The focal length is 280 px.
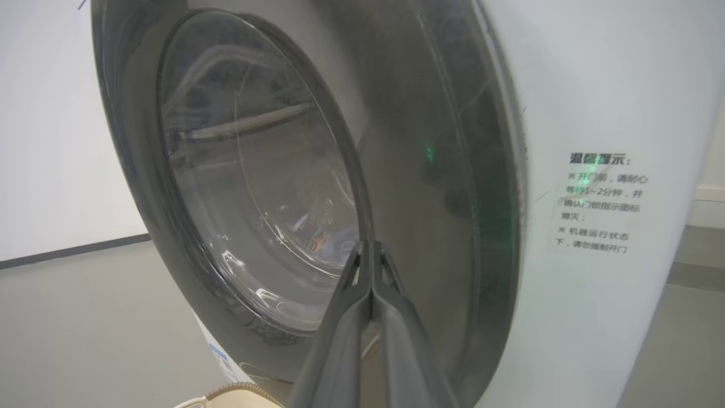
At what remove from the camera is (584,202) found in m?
0.110

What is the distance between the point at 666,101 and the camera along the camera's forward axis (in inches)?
3.43

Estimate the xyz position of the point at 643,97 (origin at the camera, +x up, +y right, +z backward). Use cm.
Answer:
(3.6, 9.6, -9.0)

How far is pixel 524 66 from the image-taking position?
106mm

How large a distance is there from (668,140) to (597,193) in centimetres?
2.7

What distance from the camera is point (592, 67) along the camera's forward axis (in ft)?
0.311

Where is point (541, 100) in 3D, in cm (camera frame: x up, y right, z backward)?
(4.0, 7.0, -10.6)

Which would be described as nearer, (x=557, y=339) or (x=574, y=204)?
(x=574, y=204)

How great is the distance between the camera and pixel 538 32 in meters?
0.100

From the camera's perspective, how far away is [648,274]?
106 mm

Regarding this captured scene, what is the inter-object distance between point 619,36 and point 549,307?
11.5 cm

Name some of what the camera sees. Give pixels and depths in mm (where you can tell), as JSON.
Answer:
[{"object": "washing machine door", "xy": [255, 170]}, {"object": "white notice sticker", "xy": [600, 198], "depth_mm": 107}]

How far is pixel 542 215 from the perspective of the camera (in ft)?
0.394

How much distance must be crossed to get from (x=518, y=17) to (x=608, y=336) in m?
0.142

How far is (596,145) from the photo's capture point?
0.334 feet

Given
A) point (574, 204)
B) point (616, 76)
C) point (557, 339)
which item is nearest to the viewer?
point (616, 76)

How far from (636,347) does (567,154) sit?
0.093m

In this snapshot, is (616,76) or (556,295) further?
(556,295)
